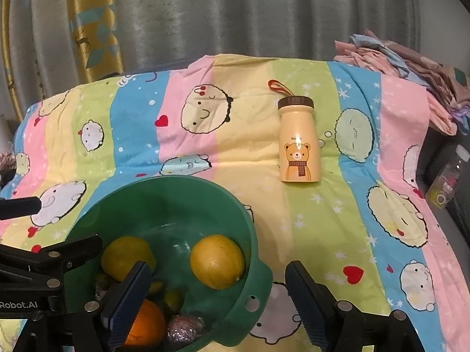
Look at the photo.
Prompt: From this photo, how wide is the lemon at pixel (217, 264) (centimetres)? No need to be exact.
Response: about 6 cm

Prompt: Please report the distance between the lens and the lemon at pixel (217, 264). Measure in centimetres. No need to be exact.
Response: about 19 cm

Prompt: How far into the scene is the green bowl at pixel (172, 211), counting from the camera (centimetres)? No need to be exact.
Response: about 27 cm

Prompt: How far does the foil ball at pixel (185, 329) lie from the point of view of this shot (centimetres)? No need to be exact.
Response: about 16 cm

